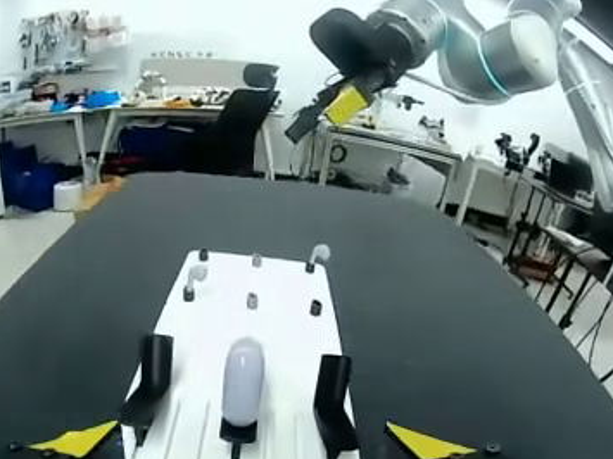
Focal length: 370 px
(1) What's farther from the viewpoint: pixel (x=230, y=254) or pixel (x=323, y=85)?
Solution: pixel (x=323, y=85)
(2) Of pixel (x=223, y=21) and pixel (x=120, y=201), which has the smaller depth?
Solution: pixel (x=120, y=201)
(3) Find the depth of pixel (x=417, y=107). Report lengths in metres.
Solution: 2.83
